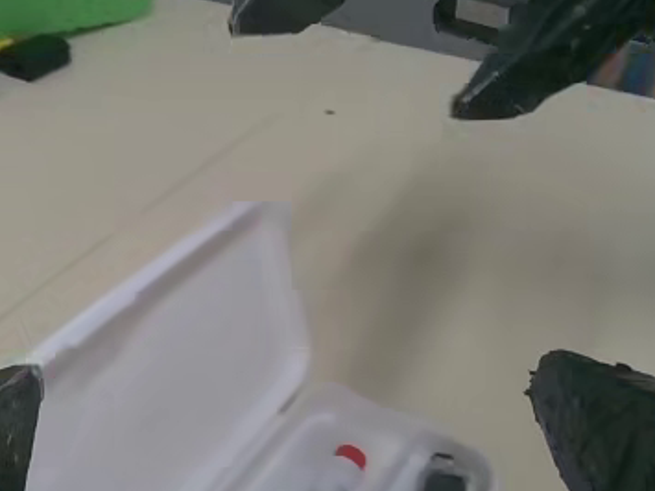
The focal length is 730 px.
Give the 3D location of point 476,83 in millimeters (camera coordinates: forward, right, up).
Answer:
(173, 33, 36)

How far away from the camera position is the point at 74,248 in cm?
42.1

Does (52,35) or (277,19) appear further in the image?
(52,35)

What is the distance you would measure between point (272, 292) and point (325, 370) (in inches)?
2.65

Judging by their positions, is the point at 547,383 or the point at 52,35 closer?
the point at 547,383

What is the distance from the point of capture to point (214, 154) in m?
0.53

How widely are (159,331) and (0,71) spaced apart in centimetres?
49.4

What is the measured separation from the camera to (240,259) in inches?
10.93

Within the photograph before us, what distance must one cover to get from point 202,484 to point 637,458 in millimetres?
222

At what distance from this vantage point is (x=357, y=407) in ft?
1.07

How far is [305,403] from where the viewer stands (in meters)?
0.32

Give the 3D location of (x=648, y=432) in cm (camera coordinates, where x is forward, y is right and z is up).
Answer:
(7.9, 3.4, -2.0)

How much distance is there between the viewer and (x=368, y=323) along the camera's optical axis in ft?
1.24

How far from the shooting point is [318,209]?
18.46 inches

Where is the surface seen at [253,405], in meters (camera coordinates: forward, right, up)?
(0.301, -0.031, -0.067)

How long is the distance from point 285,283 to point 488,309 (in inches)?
5.39

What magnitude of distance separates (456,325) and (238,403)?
13.8cm

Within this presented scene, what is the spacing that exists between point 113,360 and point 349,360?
0.518 ft

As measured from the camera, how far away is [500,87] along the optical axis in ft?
0.56

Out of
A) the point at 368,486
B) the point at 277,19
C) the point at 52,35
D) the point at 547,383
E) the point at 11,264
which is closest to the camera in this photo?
the point at 547,383

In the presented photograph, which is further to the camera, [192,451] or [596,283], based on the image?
[596,283]

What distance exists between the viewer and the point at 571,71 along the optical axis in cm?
18.6

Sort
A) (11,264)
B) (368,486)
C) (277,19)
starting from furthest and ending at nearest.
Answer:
(11,264) > (368,486) > (277,19)
